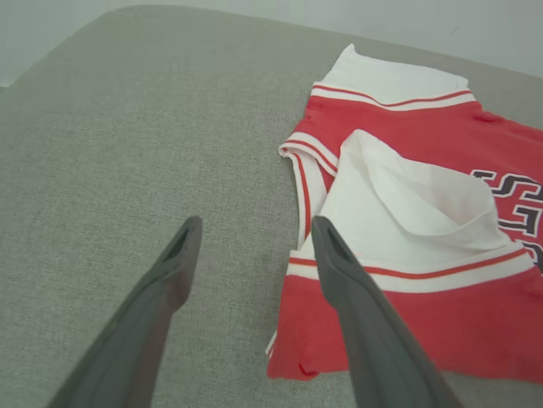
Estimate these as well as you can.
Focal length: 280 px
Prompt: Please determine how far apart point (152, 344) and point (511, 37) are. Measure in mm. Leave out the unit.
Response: 727

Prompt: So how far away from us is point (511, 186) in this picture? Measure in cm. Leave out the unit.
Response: 21.5

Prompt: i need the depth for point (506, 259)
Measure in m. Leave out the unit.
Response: 0.169

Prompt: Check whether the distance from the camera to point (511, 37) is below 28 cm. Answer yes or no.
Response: No.

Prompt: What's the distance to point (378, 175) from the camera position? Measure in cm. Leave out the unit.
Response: 19.6

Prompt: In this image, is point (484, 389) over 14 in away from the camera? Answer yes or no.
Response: No.

